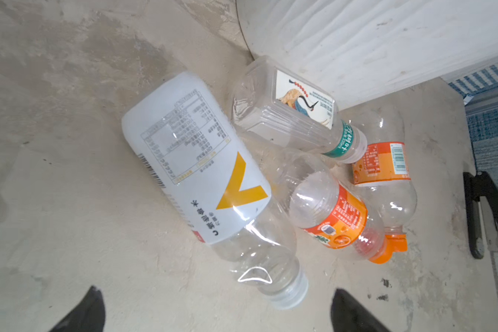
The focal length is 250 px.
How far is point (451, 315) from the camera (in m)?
0.374
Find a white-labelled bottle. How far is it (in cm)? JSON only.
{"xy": [178, 132], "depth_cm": 15.1}
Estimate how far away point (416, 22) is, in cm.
17.2
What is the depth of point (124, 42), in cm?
21.5
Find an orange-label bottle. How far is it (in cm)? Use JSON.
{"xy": [337, 233], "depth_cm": 22.1}
